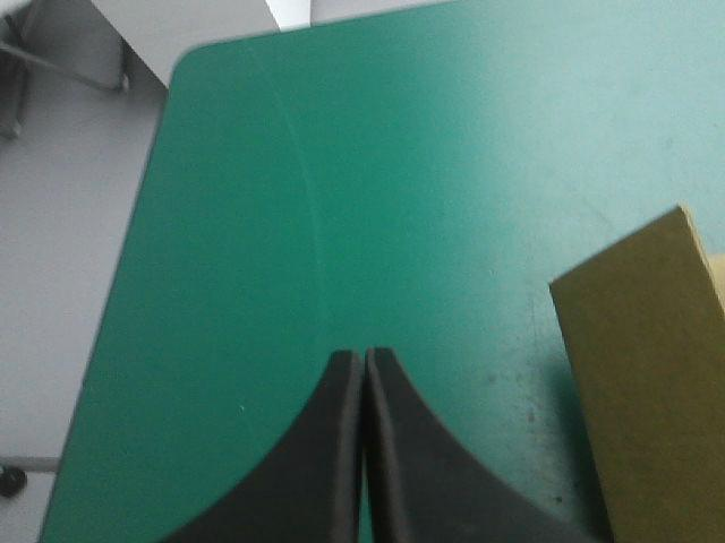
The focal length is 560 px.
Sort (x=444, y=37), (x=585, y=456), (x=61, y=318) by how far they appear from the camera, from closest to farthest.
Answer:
1. (x=585, y=456)
2. (x=444, y=37)
3. (x=61, y=318)

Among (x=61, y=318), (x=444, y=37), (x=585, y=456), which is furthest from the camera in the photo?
(x=61, y=318)

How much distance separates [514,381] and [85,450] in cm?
28.7

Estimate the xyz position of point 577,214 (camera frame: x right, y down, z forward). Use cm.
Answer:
(14.5, -1.9, 37.2)

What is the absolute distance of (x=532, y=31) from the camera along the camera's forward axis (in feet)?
1.477

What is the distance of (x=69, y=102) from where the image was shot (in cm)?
199.0

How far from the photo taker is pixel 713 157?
1.205 ft

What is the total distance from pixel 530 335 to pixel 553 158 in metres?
0.130

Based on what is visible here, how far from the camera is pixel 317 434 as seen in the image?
83 mm

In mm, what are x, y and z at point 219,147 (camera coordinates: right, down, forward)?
(-119, -82, 479)

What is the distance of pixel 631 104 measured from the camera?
40.0 centimetres

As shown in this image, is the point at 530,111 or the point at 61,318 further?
the point at 61,318

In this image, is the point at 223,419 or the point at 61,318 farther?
the point at 61,318

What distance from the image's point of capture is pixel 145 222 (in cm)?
46.3

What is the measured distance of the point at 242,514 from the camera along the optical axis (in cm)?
6.3

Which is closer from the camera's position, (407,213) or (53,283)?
(407,213)

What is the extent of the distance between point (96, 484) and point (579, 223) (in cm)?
35.9

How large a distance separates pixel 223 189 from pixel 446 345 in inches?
8.78

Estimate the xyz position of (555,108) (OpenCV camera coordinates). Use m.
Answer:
(0.145, -0.100, 0.413)

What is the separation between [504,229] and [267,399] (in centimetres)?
19.4

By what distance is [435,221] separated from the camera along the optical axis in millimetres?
395

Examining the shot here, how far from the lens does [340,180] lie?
43.1 cm

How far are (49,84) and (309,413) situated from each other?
2.344 metres
